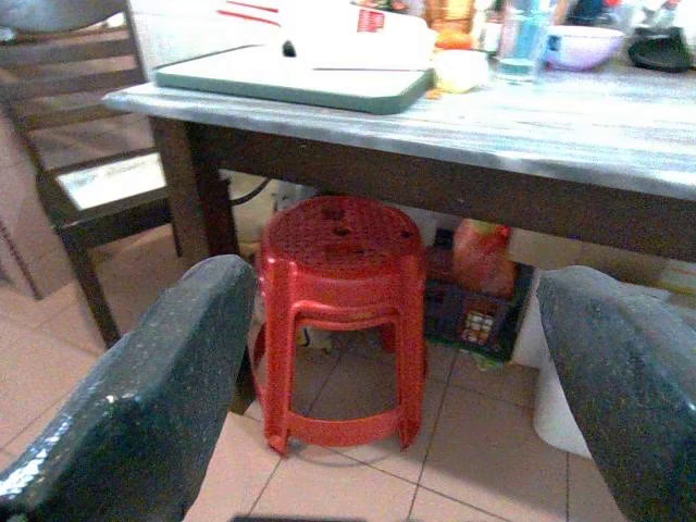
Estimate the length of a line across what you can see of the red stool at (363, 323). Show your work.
Actual span ≈ 28.0 cm
Opposite edges: (264, 325), (421, 323)
Span in the image = √((421 − 264)² + (325 − 323)²) = 157 px
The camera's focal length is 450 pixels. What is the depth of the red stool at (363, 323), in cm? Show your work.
Distance from the camera = focal length × actual span ÷ span in the image = 450 × 28.0 ÷ 157 = 80.3 cm
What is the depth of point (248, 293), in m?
0.098
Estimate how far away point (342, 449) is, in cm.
95.0
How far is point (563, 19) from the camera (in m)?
0.895
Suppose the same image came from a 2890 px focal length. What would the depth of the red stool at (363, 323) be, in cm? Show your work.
Distance from the camera = focal length × actual span ÷ span in the image = 2890 × 28.0 ÷ 157 = 515.4 cm
